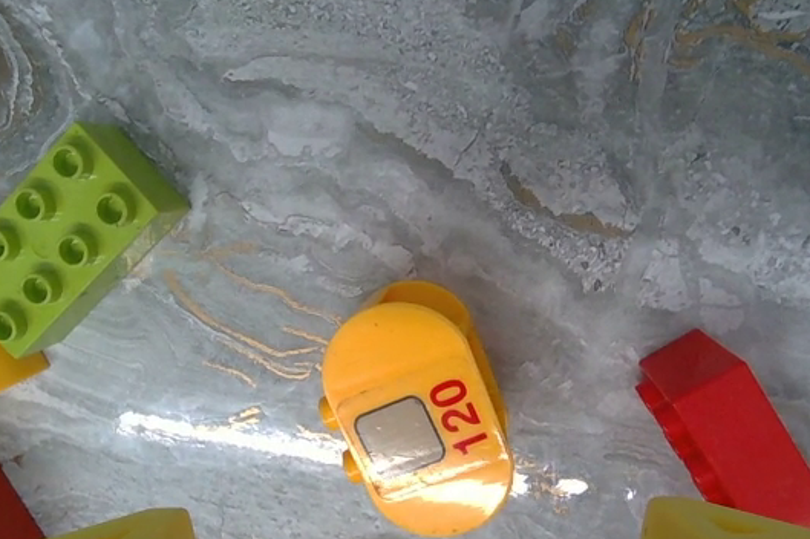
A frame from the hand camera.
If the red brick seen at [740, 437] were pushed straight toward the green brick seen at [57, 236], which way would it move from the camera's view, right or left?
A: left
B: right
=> A
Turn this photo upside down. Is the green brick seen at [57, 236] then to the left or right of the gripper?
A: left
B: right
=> B
